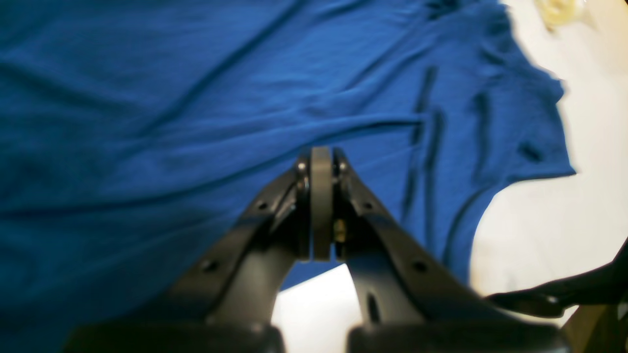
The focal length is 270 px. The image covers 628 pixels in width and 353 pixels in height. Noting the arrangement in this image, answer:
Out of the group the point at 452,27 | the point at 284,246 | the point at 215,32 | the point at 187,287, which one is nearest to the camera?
the point at 187,287

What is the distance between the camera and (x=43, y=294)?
0.485ft

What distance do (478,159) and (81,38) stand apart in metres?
0.368

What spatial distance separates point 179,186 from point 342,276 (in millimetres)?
136

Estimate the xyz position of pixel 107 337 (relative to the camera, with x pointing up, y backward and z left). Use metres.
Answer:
(-0.024, -0.039, 0.032)

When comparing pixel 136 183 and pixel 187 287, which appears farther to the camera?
pixel 136 183

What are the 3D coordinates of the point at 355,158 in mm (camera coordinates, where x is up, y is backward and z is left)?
(19, -243, -33)

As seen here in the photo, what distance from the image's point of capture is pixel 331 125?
0.789ft

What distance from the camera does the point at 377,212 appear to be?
82 mm

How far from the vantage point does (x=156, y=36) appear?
21.0 cm

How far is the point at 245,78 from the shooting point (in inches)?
8.93

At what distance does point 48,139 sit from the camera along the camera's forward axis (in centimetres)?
16.7

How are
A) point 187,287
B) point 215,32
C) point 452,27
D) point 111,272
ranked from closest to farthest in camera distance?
point 187,287, point 111,272, point 215,32, point 452,27

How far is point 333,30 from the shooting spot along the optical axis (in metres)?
0.276

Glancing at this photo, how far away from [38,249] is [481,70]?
44.6 centimetres

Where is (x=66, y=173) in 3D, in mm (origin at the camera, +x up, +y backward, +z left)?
(4, -165, 158)

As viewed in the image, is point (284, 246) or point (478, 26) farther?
point (478, 26)

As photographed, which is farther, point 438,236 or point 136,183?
point 438,236

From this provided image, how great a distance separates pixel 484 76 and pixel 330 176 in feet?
1.081

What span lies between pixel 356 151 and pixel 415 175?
0.062 meters

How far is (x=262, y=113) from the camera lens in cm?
22.2

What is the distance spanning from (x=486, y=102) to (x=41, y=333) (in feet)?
1.405

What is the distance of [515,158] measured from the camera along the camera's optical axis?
12.04 inches
